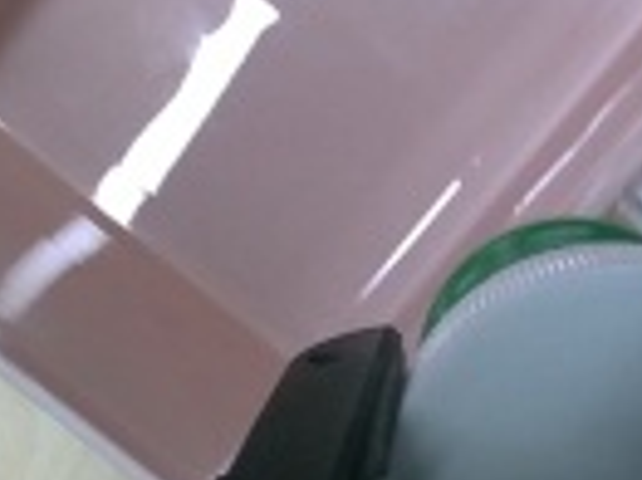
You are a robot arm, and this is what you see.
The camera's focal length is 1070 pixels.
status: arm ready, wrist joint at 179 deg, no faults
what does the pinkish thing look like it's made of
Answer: Glossy plastic, by the look of it
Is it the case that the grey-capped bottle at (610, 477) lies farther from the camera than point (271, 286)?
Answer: no
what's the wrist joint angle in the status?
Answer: 179 deg
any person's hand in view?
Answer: No, none visible
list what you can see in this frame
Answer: A shiny pinkish surface with raised edges, a black finger-like part, and a round grey-blue ridged object with green behind its rim.
